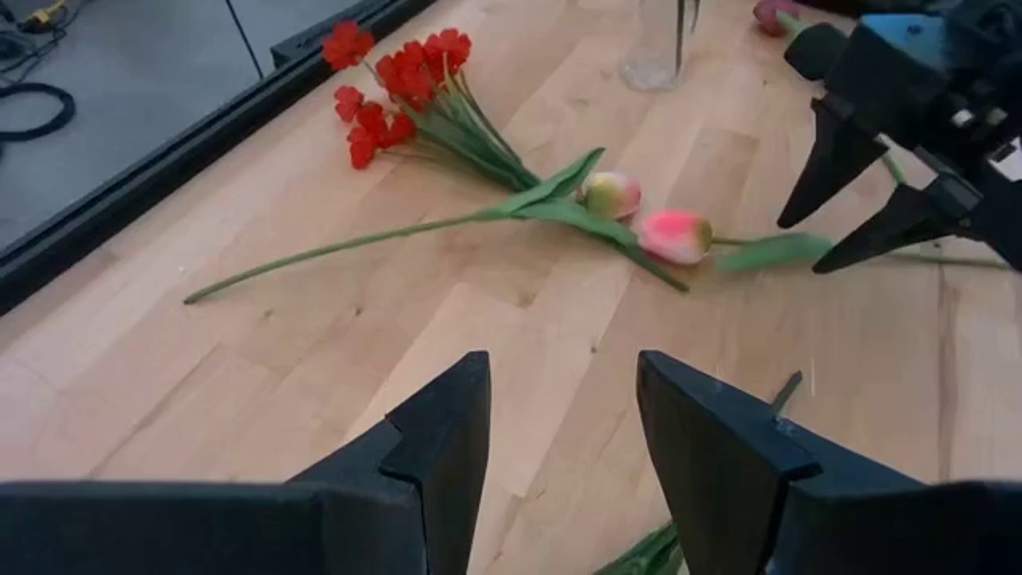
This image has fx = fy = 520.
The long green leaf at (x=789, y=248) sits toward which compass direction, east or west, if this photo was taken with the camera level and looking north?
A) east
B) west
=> A
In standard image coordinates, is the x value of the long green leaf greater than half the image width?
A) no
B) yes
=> B
